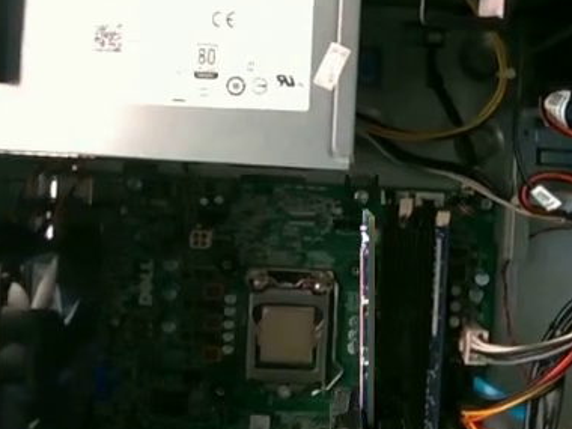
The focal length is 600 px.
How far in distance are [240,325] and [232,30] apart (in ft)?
0.647

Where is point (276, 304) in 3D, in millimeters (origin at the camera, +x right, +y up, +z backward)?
(-5, -51, -347)

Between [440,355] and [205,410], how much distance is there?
140 mm

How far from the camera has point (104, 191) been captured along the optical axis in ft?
1.141

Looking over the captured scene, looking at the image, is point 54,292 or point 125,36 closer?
point 125,36

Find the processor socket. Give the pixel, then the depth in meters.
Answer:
[289, 337], 0.347 meters

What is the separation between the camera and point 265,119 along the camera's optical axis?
0.670 ft

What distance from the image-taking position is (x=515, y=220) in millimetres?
344

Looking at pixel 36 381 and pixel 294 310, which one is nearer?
pixel 36 381

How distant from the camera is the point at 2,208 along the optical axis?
258mm

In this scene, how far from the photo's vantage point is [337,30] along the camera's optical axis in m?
0.200

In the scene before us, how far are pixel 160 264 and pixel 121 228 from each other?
3.1cm

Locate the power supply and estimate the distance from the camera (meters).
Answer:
[169, 39], 0.204 meters

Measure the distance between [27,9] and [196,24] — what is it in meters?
0.058

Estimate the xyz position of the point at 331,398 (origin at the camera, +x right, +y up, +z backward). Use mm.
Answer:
(27, -107, -352)

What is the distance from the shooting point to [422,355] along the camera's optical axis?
1.108ft

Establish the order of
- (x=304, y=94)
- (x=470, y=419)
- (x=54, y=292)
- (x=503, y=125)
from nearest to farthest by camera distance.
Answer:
(x=304, y=94), (x=54, y=292), (x=470, y=419), (x=503, y=125)

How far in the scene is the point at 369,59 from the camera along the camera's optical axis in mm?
348

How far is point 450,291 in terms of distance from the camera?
335 millimetres

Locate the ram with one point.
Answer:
[366, 327]
